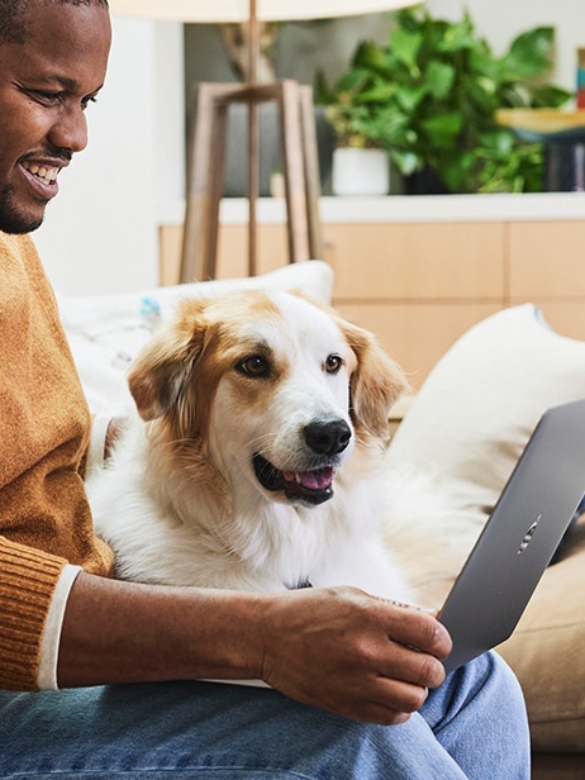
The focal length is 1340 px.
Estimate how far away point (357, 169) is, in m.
4.402
